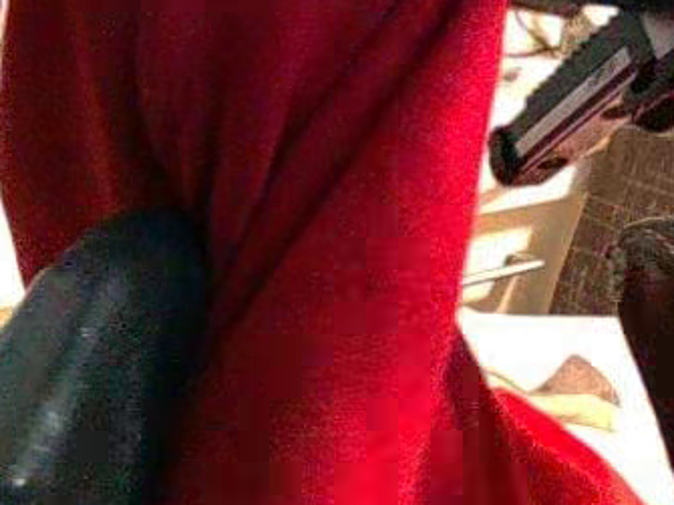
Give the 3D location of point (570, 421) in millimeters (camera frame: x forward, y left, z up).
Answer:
(402, -114, -82)

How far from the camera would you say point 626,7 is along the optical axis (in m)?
0.108

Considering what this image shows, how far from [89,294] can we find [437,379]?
0.113 feet

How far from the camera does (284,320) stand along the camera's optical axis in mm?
78

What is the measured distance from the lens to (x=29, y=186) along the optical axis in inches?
4.20

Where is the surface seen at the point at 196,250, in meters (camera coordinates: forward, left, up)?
(0.086, 0.015, 0.000)

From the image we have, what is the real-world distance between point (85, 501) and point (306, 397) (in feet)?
0.071

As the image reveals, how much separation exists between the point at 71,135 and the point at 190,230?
0.024 metres

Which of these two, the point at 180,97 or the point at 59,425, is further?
the point at 180,97

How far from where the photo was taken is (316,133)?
3.15 inches

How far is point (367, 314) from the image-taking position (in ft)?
0.256

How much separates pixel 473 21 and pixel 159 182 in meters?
0.040

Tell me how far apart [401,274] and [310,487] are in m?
0.021

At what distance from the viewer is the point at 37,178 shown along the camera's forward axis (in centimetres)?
10.5

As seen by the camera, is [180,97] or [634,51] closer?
[180,97]

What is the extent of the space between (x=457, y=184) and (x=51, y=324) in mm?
40

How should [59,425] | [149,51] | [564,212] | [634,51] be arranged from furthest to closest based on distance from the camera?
[564,212], [634,51], [149,51], [59,425]

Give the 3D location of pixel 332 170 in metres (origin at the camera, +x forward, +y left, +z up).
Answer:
(0.080, 0.000, 0.008)

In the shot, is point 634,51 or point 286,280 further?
point 634,51

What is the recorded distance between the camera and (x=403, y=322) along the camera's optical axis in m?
0.079

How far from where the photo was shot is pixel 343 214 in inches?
3.08

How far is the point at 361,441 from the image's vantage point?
7.8cm

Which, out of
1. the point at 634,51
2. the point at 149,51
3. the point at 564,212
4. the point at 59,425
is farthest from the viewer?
the point at 564,212
